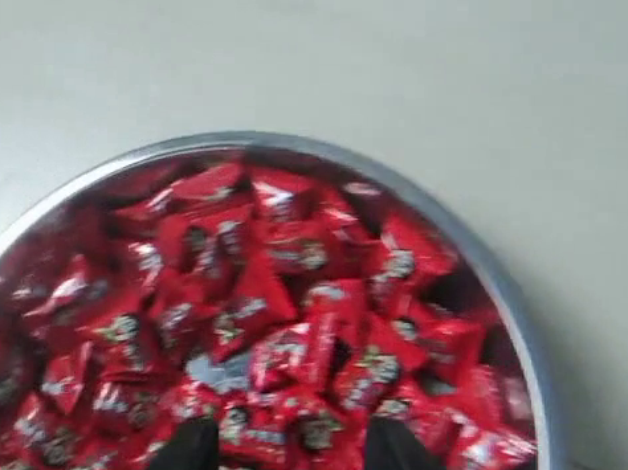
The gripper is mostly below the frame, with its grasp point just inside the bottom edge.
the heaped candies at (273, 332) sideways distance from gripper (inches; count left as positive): 0.3
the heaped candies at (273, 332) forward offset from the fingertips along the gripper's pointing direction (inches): 5.2
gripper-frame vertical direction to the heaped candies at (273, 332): down
